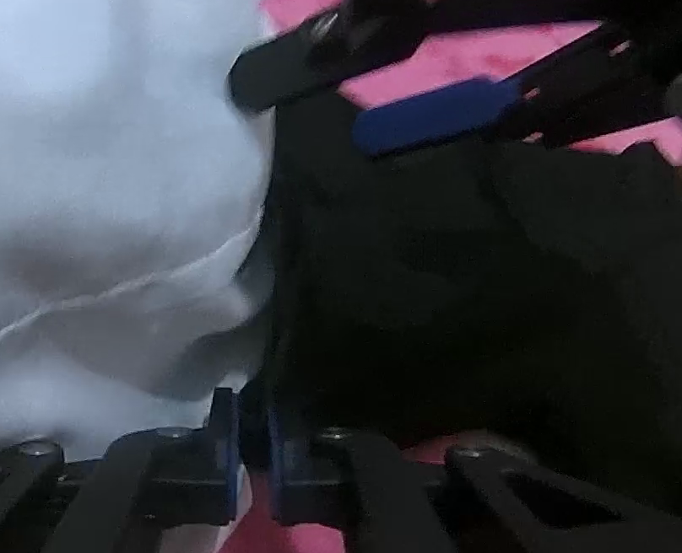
- What's the z-distance of the spot at (84, 129) from the camera?
(A) 6.7 in (B) 4.4 in
- B
- Depth of the spot at (207, 293) from the viewer?
(A) 2.5 in (B) 8.6 in (C) 3.8 in (D) 5.7 in
- D
- What's the camera depth reading for the spot at (295, 512)?
(A) 3.9 in (B) 26.7 in (C) 7.4 in (D) 14.0 in
- A
- Estimate the distance from the camera to the spot at (23, 341).
(A) 7.1 in (B) 11.8 in (C) 19.7 in (D) 4.2 in
- D
- I'm wondering how far the spot at (207, 293) is from the spot at (83, 206).
(A) 5.0 in (B) 2.9 in (C) 8.8 in (D) 1.6 in
- D
- Compute the depth of the spot at (630, 178) in camera coordinates.
(A) 6.6 in (B) 13.5 in (C) 3.2 in
- B
